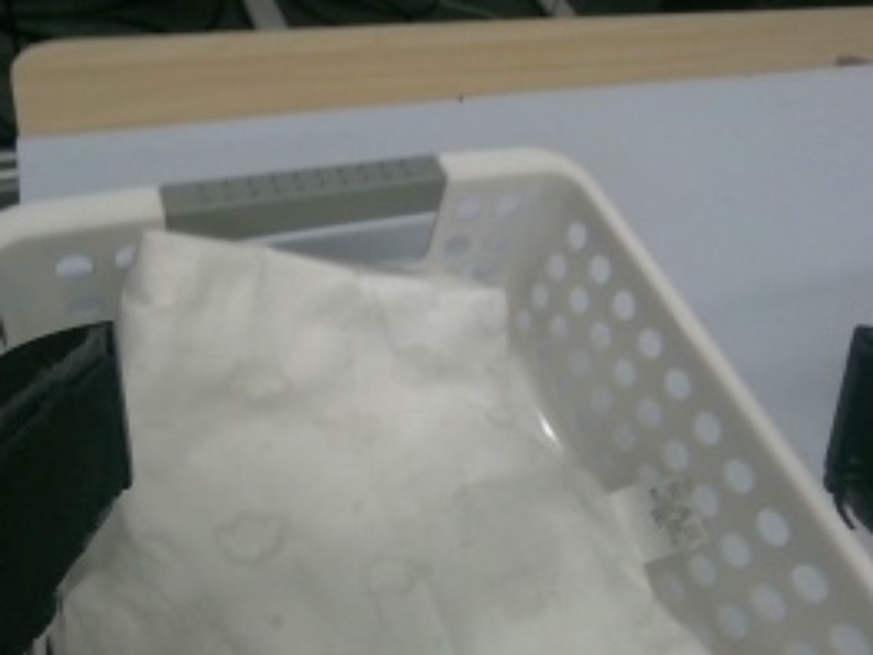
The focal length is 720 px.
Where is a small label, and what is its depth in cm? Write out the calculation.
Position in the image: (659, 517)
Edges: (649, 487), (671, 553)
Size in the image = √((671 − 649)² + (553 − 487)²) = 70 px
Actual size ≈ 1.9 cm
Distance from the camera = focal length × actual size ÷ size in the image = 720 × 1.9 ÷ 70 = 19.5 cm
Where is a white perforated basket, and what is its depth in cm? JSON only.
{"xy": [497, 216], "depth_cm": 23.2}
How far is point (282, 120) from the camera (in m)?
0.327
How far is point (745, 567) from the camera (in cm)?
18.5
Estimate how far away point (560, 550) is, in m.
0.198
